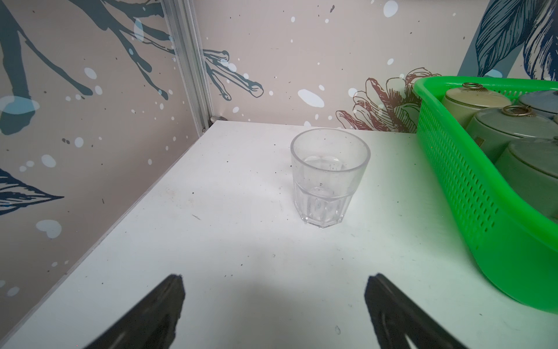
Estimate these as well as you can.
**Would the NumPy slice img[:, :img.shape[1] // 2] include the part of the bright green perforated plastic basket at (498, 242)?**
No.

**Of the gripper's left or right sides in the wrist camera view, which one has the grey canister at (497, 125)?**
Right.

